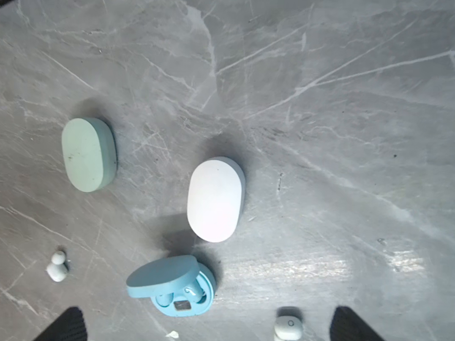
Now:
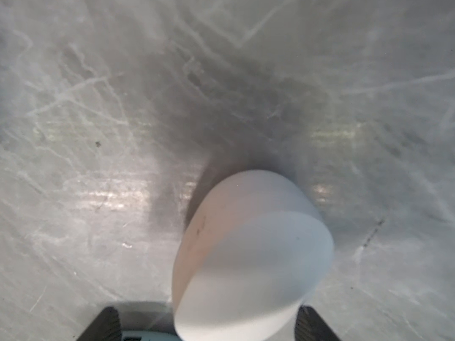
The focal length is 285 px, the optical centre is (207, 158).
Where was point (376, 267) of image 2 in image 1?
[289, 200]
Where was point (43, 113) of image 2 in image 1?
[137, 150]
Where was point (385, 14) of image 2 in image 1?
[247, 88]
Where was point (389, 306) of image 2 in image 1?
[307, 226]
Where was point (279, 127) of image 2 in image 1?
[223, 137]
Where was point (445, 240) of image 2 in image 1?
[316, 178]
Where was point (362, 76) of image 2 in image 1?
[247, 111]
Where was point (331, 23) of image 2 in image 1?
[230, 95]
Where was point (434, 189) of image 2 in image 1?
[297, 152]
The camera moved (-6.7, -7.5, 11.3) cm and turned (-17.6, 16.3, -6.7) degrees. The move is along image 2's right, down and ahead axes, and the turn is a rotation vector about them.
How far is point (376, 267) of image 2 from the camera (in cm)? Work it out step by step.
Match in image 1: (289, 200)
Lens distortion: small, but non-square pixels can throw off triangulation
Estimated depth ≈ 11.1 cm
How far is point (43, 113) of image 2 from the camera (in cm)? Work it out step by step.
Match in image 1: (137, 150)
Lens distortion: small
With the camera's turn undone = (137, 150) rotated by (17.6, -16.3, 6.7) degrees = (40, 36)
Disparity in y = 36 - 113 = -77 px
Pixels from centre = 36 - 158 = -122 px
Depth = (focal length * move down - pixels from centre * move ahead) / disparity = (285 * (-7.5) - (-122) * 11.3) / (-77) = (-2137.5 - (-1378.6)) / (-77) = -758.9 / (-77) = 9.9 cm
